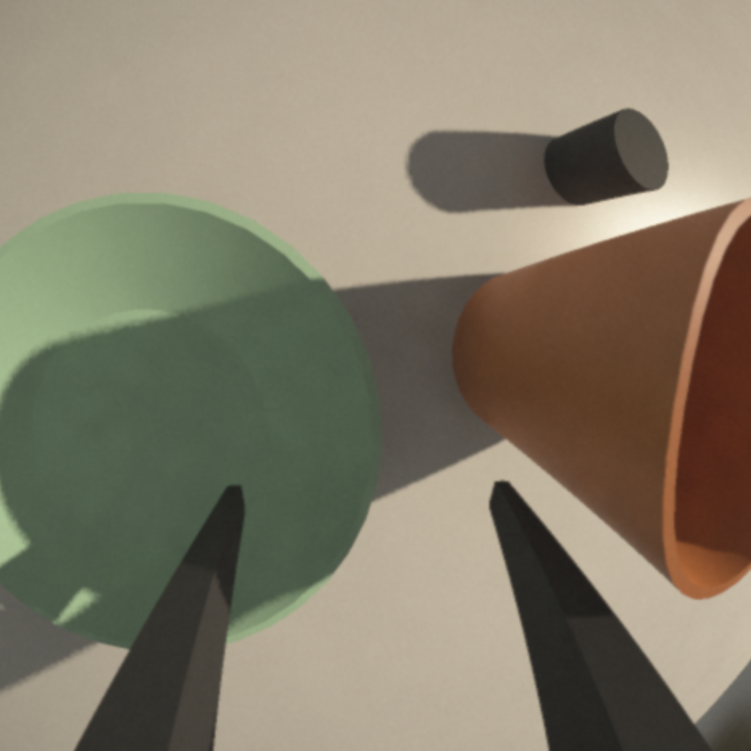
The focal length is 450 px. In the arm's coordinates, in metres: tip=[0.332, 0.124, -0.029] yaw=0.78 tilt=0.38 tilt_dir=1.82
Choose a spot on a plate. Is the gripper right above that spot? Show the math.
Plate: at (151, 412)
Going straight down, the gripper lands at: (365, 489)
Error right in the image ≈ -0.064 m
Error up in the image ≈ 0.023 m
Image right, in the arm's axes = (cos(yaw), sin(yaw)) = (cos(0.78), sin(0.78)) = (0.711, 0.703)
Image up, in the arm's axes = (-sin(yaw), cos(yaw)) = (-0.703, 0.711)
Move = error right × image right + error up × image up = -0.064 × (0.711, 0.703) + 0.023 × (-0.703, 0.711) = (-0.062, -0.029) m
New position = tip + move = (0.332, 0.124) + (-0.062, -0.029) = (0.270, 0.095) m
Distance to move = √((-0.062)² + (-0.029)²) = 0.068 m
Lined up (within 0.02 m)? 0.068 ≥ 0.02, so no
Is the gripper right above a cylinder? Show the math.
Cylinder: at (607, 160)
Going straight down, the gripper lands at: (365, 489)
Error right in the image ≈ 0.081 m
Error up in the image ≈ 0.109 m
Image right, in the arm's axes = (cos(yaw), sin(yaw)) = (cos(0.78), sin(0.78)) = (0.711, 0.703)
Image up, in the arm's axes = (-sin(yaw), cos(yaw)) = (-0.703, 0.711)
Move = error right × image right + error up × image up = 0.081 × (0.711, 0.703) + 0.109 × (-0.703, 0.711) = (-0.019, 0.134) m
New position = tip + move = (0.332, 0.124) + (-0.019, 0.134) = (0.313, 0.258) m
Distance to move = √((-0.019)² + 0.134²) = 0.135 m
Lined up (within 0.02 m)? 0.135 ≥ 0.02, so no
